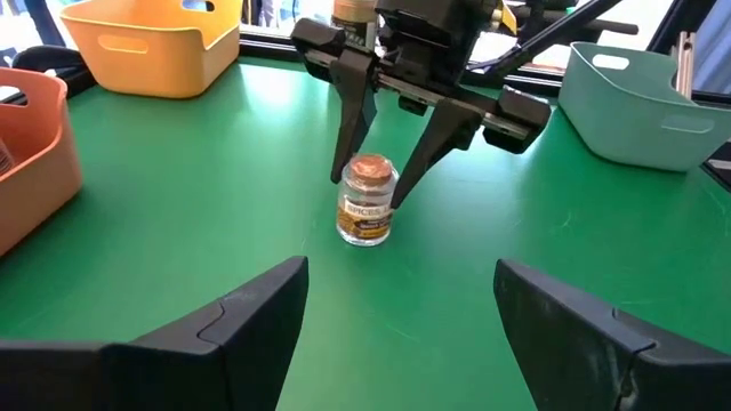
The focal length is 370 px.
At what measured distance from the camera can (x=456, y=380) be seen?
7.76 inches

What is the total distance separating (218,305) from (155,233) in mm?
219

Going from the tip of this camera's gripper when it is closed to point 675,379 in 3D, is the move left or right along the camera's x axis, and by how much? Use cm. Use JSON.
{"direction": "right", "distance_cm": 3.2}

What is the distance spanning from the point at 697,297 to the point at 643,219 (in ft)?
0.284

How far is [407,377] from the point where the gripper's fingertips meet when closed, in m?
0.111

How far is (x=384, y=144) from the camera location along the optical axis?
1.266 feet

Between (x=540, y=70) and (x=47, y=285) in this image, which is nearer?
(x=47, y=285)

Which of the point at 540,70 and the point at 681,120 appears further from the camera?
the point at 540,70

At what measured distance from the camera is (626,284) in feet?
0.871

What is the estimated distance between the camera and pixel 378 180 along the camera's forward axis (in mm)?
234

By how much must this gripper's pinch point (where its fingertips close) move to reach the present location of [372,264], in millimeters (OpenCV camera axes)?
(-7, 18, 146)

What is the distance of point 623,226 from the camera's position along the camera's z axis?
31.9cm

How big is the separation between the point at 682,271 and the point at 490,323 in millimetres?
178

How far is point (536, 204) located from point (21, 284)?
0.374 m

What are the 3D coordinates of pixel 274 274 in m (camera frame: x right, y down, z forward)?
(-0.023, 0.016, 0.090)

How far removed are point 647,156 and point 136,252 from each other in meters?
0.478

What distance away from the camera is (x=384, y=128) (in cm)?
41.3

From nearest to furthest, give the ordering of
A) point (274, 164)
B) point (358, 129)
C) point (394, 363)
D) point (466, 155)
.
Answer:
point (394, 363)
point (358, 129)
point (274, 164)
point (466, 155)

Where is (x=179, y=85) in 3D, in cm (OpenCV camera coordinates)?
(-20.5, -13.6, 39.8)

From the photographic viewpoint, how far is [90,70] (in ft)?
1.292

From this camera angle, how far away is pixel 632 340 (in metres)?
0.060

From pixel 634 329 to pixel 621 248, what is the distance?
28.0 centimetres

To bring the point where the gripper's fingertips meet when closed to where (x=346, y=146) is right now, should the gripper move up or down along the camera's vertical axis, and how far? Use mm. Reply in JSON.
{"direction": "up", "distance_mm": 61}

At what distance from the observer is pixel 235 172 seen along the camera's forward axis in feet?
1.052

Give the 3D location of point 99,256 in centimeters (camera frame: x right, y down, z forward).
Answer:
(-17.3, 3.0, 23.5)

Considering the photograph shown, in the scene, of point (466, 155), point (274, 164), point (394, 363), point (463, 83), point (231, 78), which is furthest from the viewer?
point (463, 83)

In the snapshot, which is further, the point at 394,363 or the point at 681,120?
the point at 681,120
